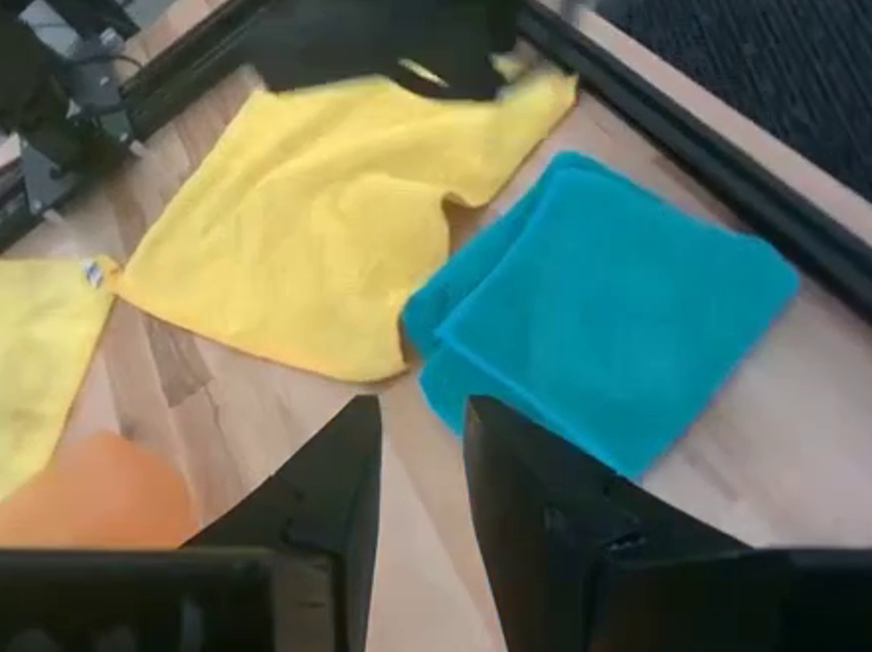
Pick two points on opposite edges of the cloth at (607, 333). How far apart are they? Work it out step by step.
True size ≈ 15.3 cm
Edge pixels: (481, 233), (701, 408)
Size in pixels = √((701 − 481)² + (408 − 233)²) = 281 px
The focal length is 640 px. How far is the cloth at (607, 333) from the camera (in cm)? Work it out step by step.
Depth = focal length × true size ÷ size in pixels = 640 × 15.3 ÷ 281 = 34.8 cm
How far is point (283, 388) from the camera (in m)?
0.42
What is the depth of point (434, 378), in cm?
36.0
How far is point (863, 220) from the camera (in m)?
0.32
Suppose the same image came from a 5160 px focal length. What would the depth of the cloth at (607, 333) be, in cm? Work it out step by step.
Depth = focal length × true size ÷ size in pixels = 5160 × 15.3 ÷ 281 = 281.0 cm
